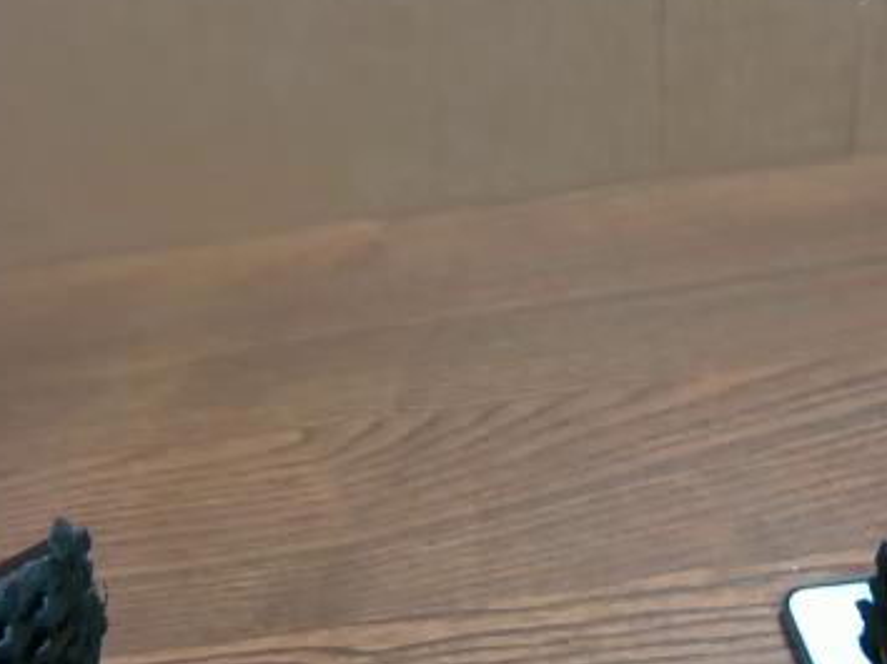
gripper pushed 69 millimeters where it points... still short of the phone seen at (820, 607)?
yep
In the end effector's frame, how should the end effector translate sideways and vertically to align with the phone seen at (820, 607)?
In the gripper's frame, pointing the fingers straight at the phone seen at (820, 607) calls for a shift of 113 millimeters to the right and 144 millimeters down.
